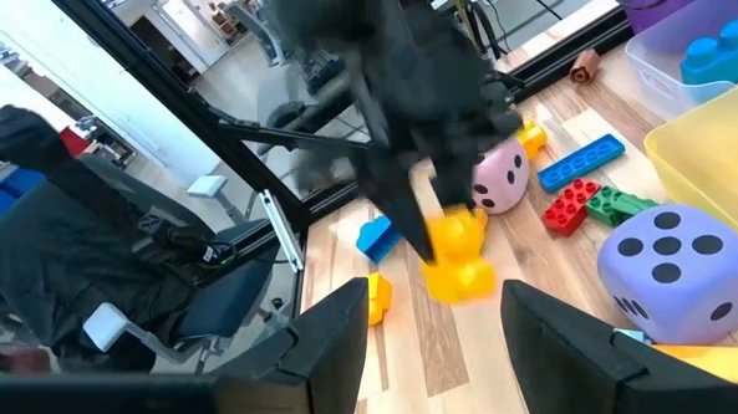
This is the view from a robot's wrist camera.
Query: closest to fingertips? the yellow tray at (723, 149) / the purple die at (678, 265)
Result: Go with the purple die.
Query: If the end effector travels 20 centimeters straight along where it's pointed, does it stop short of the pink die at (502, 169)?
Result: Yes.
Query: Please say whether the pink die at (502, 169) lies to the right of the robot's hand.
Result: Yes.
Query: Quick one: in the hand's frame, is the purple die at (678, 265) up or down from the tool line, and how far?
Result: Move 6.5 centimeters down.
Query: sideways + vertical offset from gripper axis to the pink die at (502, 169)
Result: Go 10.6 centimeters right and 4.7 centimeters down.
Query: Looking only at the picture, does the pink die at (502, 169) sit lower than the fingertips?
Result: No.
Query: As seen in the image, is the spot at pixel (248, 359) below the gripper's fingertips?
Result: Yes.
